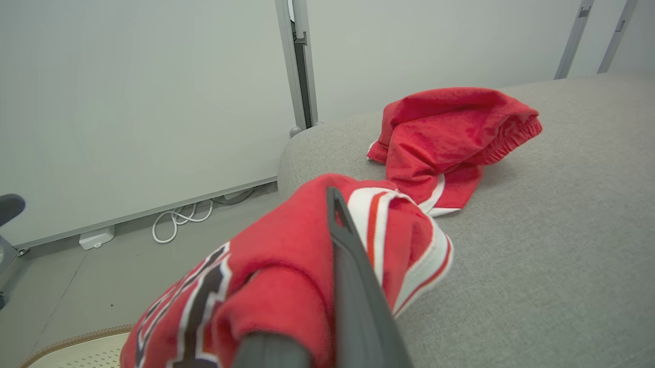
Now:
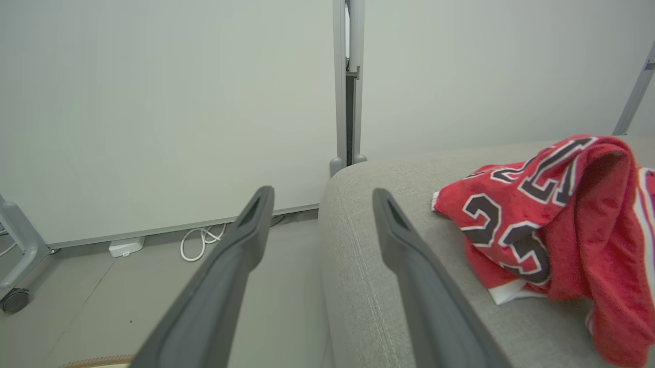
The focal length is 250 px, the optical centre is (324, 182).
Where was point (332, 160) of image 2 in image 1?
[291, 130]
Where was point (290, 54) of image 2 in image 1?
[232, 23]
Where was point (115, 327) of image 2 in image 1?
[98, 312]
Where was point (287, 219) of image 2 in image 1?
[257, 192]
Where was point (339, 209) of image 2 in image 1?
[290, 171]
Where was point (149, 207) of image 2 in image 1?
[112, 196]
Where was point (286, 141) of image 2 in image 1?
[242, 114]
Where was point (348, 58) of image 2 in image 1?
[293, 22]
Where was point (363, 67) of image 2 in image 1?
[310, 32]
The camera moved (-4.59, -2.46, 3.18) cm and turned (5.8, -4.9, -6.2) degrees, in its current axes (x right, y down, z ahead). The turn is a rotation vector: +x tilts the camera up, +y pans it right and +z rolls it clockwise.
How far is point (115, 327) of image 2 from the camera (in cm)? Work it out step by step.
Match in image 1: (98, 312)
Lens distortion: too large to triangulate
Depth ≈ 58.0 cm
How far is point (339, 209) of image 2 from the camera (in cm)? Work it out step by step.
Match in image 1: (290, 171)
Lens distortion: small
Corrected for the turn = (290, 171) rotated by (-5.8, 4.9, 6.2) degrees = (312, 194)
Shift in x = 312 - 339 = -27 px
Pixels from centre = 312 - 324 = -12 px
Depth = (focal length * move right - pixels from centre * move ahead) / shift = (250 * (-4.59) - (-12) * 3.18) / (-27) = (-1147.5 - (-38.16)) / (-27) = -1109.34 / (-27) = 41.1 cm
